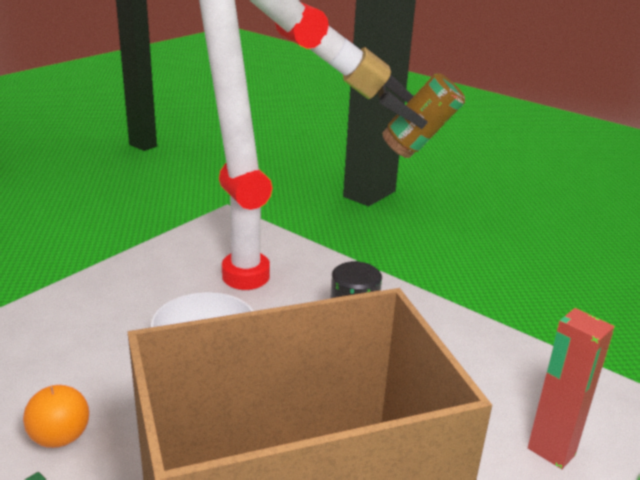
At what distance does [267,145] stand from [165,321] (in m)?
3.204

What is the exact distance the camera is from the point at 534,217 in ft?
11.550

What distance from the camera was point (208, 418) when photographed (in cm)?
79.9

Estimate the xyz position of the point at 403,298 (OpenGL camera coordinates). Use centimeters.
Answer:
(9.2, -6.5, -79.2)

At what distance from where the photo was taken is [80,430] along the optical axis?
2.812ft

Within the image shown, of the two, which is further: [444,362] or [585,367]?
[585,367]

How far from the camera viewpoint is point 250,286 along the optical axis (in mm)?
1181

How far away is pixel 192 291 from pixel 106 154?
299.9 cm

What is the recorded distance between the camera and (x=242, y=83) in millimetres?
1029

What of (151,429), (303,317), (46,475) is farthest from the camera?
(46,475)

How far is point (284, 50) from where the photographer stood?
19.815ft

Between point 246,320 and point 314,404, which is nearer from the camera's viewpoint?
point 246,320

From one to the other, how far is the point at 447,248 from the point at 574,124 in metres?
2.049

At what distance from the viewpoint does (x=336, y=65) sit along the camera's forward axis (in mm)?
1170

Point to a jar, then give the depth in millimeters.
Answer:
(428, 107), 1207 millimeters

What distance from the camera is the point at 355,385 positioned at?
0.851 meters

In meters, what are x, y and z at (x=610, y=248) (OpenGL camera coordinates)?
(1.327, -0.039, -3.280)

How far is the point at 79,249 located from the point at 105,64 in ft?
9.263
